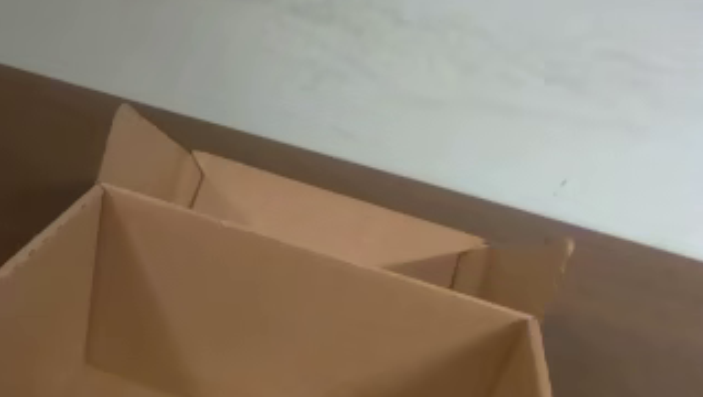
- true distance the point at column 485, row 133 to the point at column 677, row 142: 148 millimeters
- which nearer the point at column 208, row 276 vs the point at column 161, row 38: the point at column 208, row 276
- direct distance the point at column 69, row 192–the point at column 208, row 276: 214 millimeters
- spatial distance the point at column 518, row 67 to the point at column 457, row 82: 49 millimeters
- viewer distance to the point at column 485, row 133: 621 millimeters
